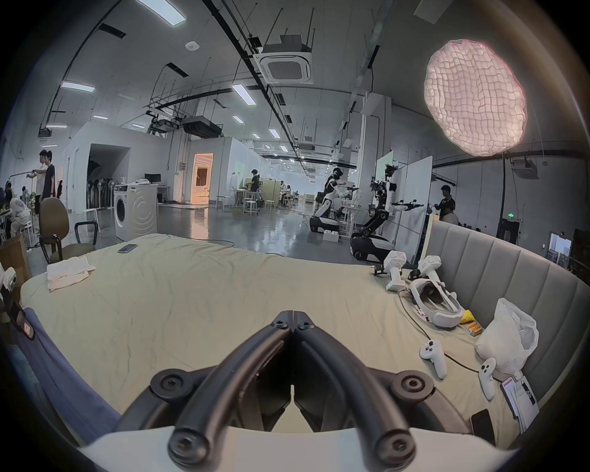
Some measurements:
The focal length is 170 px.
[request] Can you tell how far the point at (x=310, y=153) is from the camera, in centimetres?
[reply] 682 centimetres
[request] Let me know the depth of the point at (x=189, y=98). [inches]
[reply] 140 inches
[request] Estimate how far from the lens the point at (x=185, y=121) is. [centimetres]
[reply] 476 centimetres
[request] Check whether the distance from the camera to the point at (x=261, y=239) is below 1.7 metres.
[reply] No
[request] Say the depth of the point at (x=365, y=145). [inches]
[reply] 199 inches
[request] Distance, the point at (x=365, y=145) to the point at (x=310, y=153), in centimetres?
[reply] 250 centimetres
